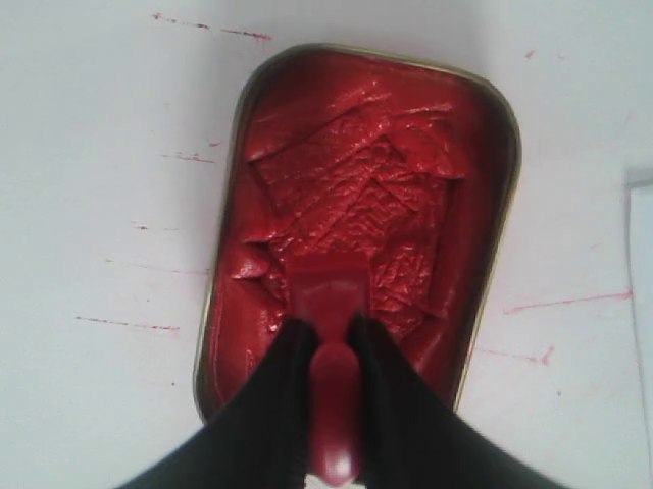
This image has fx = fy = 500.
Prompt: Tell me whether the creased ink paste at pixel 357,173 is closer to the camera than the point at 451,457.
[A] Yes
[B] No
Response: [B]

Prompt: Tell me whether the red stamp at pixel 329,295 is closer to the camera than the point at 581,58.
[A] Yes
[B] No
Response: [A]

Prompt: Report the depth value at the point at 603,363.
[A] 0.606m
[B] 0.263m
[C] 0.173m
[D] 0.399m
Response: [C]

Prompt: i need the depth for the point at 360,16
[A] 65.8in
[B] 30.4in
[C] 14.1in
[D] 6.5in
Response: [D]

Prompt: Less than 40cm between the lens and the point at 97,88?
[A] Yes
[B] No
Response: [A]

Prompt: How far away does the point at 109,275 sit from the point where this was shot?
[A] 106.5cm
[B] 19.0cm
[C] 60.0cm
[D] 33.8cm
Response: [B]

